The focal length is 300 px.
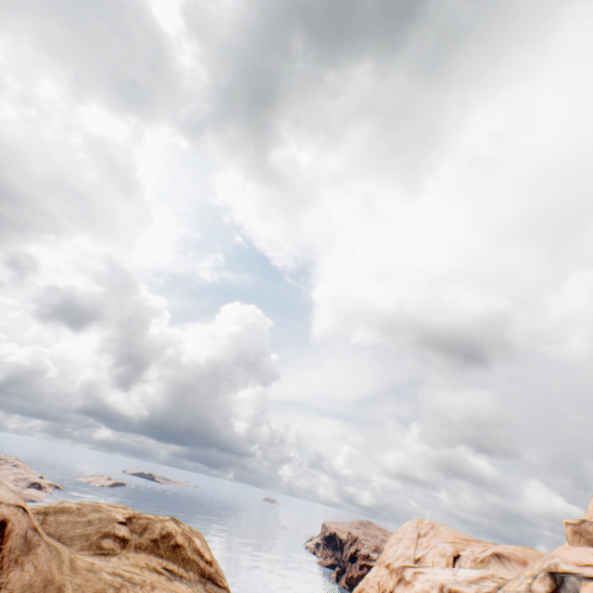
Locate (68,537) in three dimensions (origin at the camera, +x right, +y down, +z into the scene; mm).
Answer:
(-5588, 5905, 7254)

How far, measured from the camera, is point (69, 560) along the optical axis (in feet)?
18.3

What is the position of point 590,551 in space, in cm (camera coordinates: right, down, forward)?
(1617, 1403, 1630)

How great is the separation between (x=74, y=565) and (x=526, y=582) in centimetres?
2172

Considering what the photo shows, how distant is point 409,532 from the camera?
56719 millimetres

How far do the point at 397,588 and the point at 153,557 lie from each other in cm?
2661

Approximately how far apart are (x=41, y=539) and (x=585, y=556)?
81.1ft

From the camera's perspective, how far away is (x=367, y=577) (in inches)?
2215

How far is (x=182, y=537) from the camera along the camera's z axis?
27.3 ft

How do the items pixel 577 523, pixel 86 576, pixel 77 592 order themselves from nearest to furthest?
pixel 77 592 → pixel 86 576 → pixel 577 523

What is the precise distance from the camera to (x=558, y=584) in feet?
47.5

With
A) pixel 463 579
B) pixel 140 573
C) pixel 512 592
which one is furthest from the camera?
pixel 463 579

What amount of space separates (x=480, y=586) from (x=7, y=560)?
2731cm

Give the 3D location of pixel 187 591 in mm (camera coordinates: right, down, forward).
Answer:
(-2351, 6372, 6402)

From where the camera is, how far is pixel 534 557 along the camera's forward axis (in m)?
34.7

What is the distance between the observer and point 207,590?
6.96 m

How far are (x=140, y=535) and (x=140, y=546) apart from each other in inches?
17.2

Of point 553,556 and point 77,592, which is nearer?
point 77,592

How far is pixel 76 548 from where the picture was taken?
270 inches

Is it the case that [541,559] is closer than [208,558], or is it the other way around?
[208,558]

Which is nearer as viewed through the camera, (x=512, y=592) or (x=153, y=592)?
(x=153, y=592)

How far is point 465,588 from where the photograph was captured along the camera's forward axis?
65.4ft

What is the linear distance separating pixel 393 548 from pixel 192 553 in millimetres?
67044
